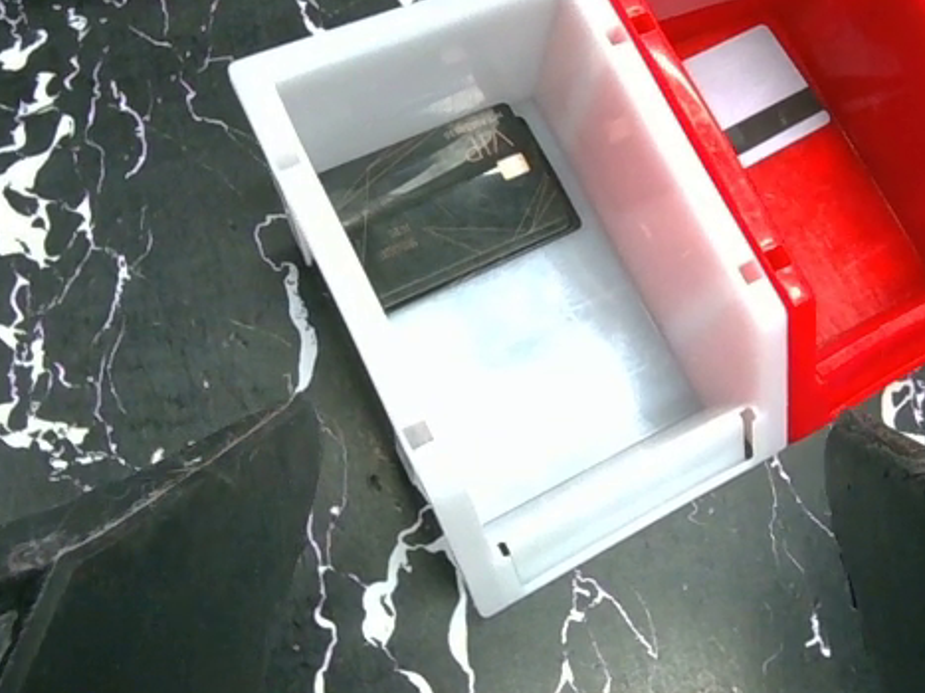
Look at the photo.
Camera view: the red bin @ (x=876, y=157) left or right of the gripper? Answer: Right.
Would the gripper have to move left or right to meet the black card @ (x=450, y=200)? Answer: Left.
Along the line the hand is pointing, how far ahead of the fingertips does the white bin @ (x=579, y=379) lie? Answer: About 11 centimeters.
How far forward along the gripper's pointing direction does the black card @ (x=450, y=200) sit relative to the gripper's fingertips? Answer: About 16 centimeters.
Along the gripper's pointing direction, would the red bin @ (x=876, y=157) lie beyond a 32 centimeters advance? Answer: No.
